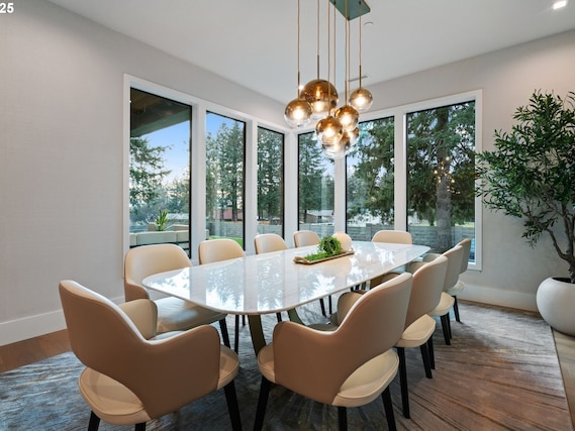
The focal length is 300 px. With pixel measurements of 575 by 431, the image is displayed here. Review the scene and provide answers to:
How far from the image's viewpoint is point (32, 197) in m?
2.63

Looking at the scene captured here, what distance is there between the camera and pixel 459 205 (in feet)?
12.7

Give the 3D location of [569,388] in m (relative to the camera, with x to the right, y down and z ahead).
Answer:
(1.78, 1.09, 1.88)

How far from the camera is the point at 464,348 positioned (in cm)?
239

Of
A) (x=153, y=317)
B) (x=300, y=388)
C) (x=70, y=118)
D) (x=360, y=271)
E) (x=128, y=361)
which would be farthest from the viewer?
(x=70, y=118)

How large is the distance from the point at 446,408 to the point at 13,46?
411 cm

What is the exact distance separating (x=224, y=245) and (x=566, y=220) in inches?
123

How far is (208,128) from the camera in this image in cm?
426

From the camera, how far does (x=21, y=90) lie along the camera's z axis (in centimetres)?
258

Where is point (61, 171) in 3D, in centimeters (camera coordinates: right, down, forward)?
(-208, -41, 279)

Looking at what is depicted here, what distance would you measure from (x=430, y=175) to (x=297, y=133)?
93.9 inches

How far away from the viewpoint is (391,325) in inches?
46.5

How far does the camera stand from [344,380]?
1.09m

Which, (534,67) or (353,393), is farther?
(534,67)

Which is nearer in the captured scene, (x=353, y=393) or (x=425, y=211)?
(x=353, y=393)

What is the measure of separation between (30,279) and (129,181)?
1.27m

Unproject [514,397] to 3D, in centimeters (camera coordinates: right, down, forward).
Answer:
(136, 109, 178)

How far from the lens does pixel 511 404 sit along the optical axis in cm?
172

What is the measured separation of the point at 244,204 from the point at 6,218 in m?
2.77

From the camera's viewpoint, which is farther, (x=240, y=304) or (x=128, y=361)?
(x=240, y=304)

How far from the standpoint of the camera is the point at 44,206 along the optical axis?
2702mm

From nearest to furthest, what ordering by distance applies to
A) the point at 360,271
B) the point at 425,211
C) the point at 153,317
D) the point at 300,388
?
the point at 300,388 → the point at 153,317 → the point at 360,271 → the point at 425,211

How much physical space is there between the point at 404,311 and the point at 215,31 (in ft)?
10.5
